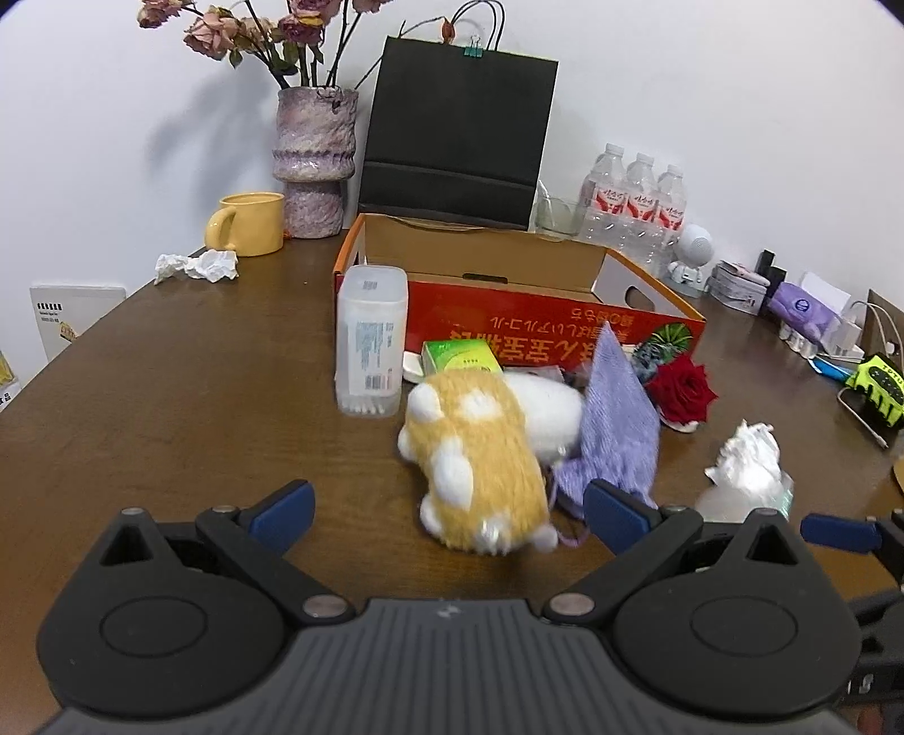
Does the crumpled white tissue seen at x=746, y=453 or the yellow mug seen at x=249, y=224 sit farther from the camera? Answer in JSON.
=> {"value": "yellow mug"}
Would you say the open red cardboard box seen at x=543, y=325 or the lilac drawstring pouch seen at x=619, y=430 is farther from the camera? Answer in JSON.
=> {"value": "open red cardboard box"}
Work out how far the black paper bag seen at x=458, y=125 is from the camera's viewpoint. Measure in m. Answer in JSON.
=> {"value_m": 0.519}
need width of the yellow-and-white plush toy seen at x=481, y=464
Measure in m. Answer in JSON.
=> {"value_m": 0.052}
